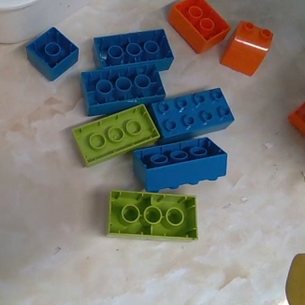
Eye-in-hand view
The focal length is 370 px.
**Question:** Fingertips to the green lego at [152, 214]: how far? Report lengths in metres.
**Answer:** My estimate: 0.181 metres.

